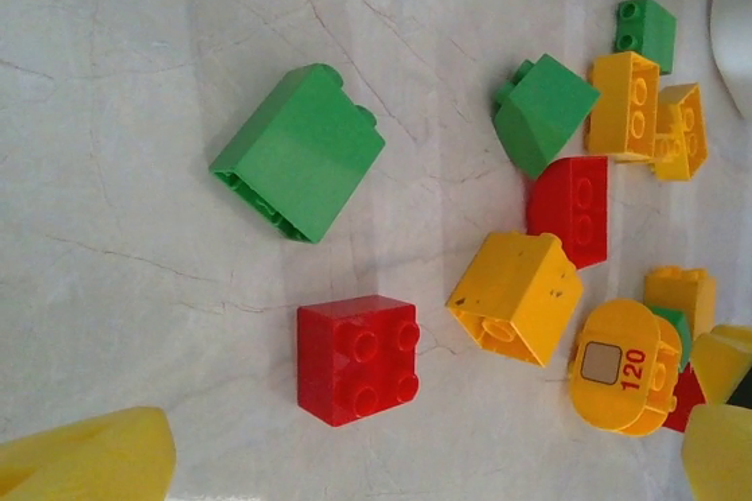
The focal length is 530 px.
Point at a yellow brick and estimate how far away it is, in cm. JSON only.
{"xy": [515, 299], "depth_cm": 18.8}
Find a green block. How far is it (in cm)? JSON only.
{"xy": [297, 159], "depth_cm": 13.9}
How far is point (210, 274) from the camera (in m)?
0.141
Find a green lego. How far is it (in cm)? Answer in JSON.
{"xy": [643, 23], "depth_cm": 26.9}
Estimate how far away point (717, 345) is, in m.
0.257
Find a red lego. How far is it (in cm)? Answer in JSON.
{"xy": [357, 344], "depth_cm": 15.0}
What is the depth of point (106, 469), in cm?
7.6
